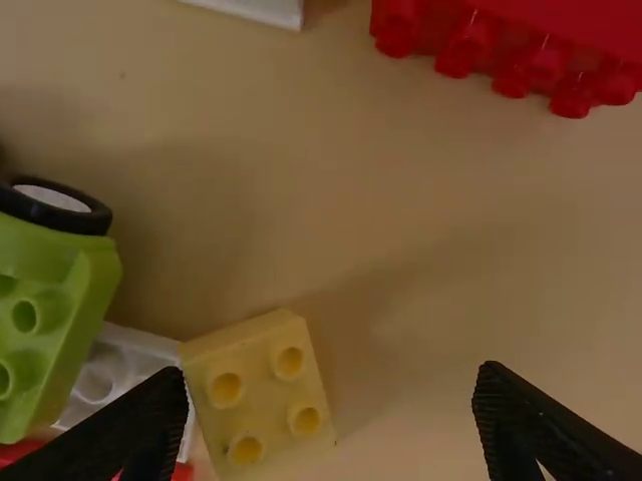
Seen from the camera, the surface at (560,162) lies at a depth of 111mm.
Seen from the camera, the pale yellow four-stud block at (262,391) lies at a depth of 99mm.
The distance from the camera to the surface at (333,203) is 117mm.
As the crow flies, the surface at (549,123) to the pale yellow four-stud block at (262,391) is 107mm.
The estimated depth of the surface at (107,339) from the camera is 117mm.
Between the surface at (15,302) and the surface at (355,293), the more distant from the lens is the surface at (355,293).
